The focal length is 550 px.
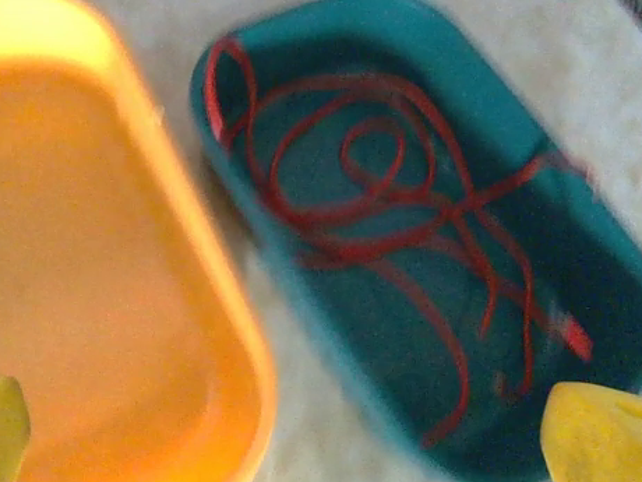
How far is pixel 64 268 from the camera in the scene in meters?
0.260

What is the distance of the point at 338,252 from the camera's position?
0.999 ft

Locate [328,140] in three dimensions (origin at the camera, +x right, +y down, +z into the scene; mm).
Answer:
(4, -60, 329)

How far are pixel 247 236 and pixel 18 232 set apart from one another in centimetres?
11.5

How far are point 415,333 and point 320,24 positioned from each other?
0.576 ft

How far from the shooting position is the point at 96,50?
0.836ft

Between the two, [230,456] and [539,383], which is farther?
[539,383]

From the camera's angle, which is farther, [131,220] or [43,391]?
[131,220]

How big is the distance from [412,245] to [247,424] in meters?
0.149

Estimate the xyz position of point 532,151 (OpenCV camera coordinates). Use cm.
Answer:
(11.3, -4.8, 30.0)

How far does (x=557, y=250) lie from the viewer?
316 mm

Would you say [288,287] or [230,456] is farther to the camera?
[288,287]

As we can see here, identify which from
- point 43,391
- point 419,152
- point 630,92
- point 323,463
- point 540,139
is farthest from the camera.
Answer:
point 630,92

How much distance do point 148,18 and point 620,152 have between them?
0.336m

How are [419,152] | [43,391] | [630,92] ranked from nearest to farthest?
[43,391] < [419,152] < [630,92]

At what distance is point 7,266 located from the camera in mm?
253

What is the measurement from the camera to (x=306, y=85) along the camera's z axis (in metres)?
0.330

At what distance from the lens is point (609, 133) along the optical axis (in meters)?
0.404

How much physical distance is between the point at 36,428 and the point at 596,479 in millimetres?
227

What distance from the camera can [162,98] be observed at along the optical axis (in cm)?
31.1

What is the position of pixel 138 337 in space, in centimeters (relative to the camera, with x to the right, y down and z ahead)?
(-8.7, 4.6, 25.9)

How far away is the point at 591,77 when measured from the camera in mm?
420

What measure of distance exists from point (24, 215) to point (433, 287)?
220 millimetres
